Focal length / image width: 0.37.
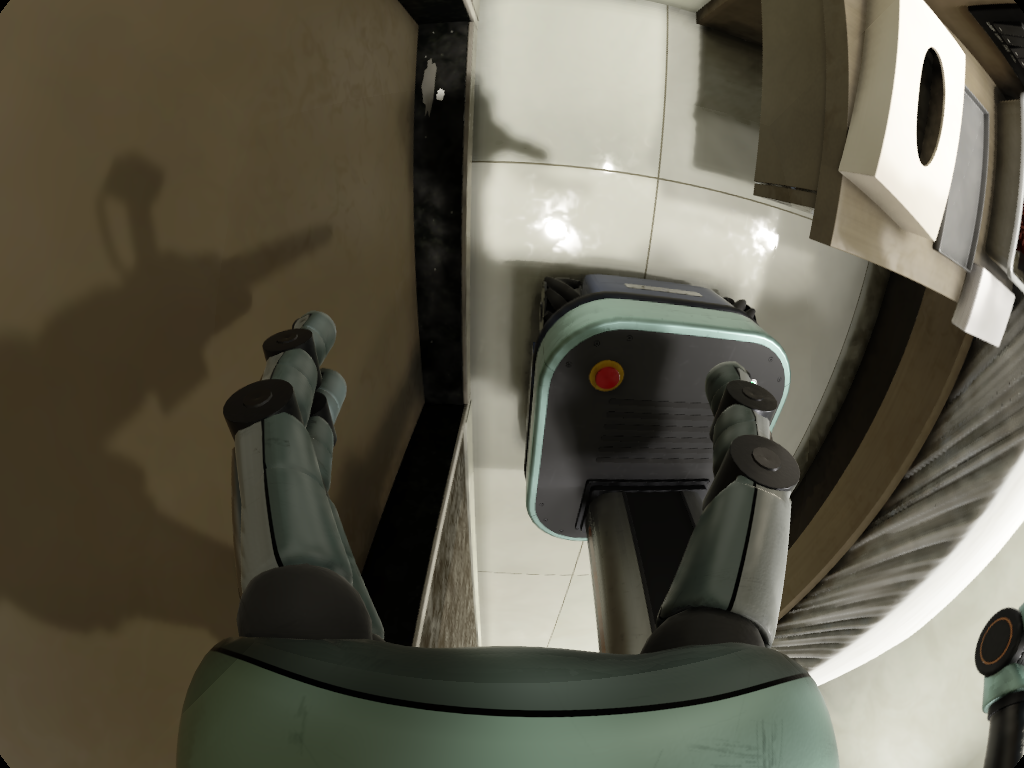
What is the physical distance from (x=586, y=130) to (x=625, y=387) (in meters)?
0.440

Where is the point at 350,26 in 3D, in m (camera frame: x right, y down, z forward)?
(-0.162, -0.358, 0.236)

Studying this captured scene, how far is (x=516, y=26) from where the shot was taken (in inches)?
17.50

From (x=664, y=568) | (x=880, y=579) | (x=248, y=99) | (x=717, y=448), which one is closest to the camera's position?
(x=717, y=448)

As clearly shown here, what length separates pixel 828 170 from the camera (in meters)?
0.235

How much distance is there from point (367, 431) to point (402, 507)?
0.485 ft

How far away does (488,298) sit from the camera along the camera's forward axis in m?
0.712

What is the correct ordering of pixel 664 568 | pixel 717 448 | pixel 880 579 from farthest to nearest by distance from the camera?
pixel 880 579 → pixel 664 568 → pixel 717 448

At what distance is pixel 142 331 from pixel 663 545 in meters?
0.610

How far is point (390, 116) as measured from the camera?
15.74 inches

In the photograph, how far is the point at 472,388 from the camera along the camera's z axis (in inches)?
32.17

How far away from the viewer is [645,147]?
1.805ft

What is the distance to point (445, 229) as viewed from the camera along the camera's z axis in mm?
594

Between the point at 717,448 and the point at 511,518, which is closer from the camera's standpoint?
the point at 717,448

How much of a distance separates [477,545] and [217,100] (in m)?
1.192

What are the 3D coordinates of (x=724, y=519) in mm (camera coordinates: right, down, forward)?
(41, 26, 62)

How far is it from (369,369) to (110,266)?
361 millimetres

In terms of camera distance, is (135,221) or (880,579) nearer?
(135,221)

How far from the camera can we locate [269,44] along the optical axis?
15.0 centimetres

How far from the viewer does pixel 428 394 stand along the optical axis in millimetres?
764

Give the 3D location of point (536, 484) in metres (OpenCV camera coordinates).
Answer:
(0.041, 0.166, 0.615)

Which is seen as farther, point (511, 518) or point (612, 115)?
point (511, 518)

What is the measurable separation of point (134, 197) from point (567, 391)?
50.0cm
